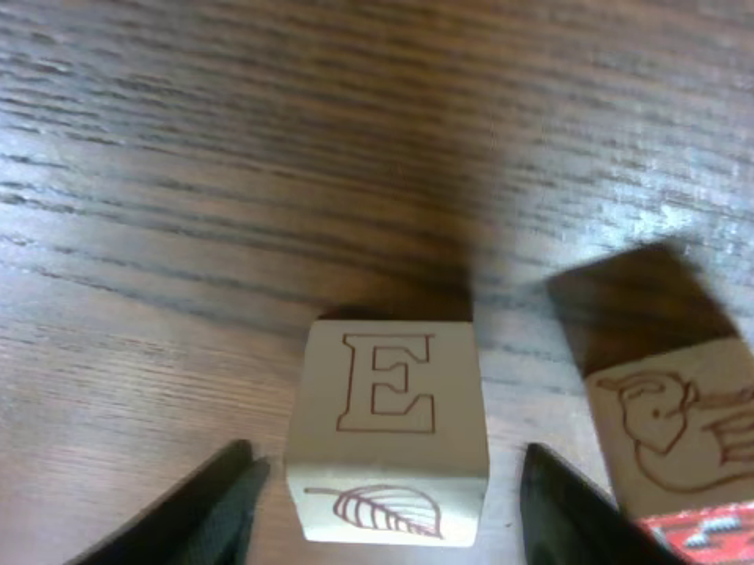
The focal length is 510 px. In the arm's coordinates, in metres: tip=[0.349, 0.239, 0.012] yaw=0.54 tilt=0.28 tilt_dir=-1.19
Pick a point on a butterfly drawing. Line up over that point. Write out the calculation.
Butterfly drawing: pixel (380, 507)
Where the gripper would land: (384, 467)
Error right in the image: about 0.001 m
Error up in the image: about 0.013 m (as if seen from straight overhead; perspective puts the point's pixel below the landing spot)
Image right, in the arm's axes = (cos(yaw), sin(yaw)) = (cos(0.54), sin(0.54)) = (0.858, 0.514)
Image up, in the arm's axes = (-sin(yaw), cos(yaw)) = (-0.514, 0.858)
Move = error right * image right + error up * image up = 0.001 * (0.858, 0.514) + 0.013 * (-0.514, 0.858) = (-0.006, 0.012) m
Goal = tip + move = (0.349, 0.239) + (-0.006, 0.012) = (0.343, 0.251) m
Length of the move = sqrt((-0.006)^2 + 0.012^2) = 0.013 m
Lined up already (within 0.02 m)? 0.013 < 0.02, so yes
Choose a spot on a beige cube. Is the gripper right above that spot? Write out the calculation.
Beige cube: pixel (387, 465)
Where the gripper would land: (384, 467)
Error right in the image: about 0.001 m
Error up in the image: about 0.021 m
Image right, in the arm's axes = (cos(yaw), sin(yaw)) = (cos(0.54), sin(0.54)) = (0.858, 0.514)
Image up, in the arm's axes = (-sin(yaw), cos(yaw)) = (-0.514, 0.858)
Move = error right * image right + error up * image up = 0.001 * (0.858, 0.514) + 0.021 * (-0.514, 0.858) = (-0.010, 0.019) m
Goal = tip + move = (0.349, 0.239) + (-0.010, 0.019) = (0.339, 0.258) m
Length of the move = sqrt((-0.010)^2 + 0.019^2) = 0.021 m
Lined up (within 0.02 m)? 0.021 >= 0.02, so no
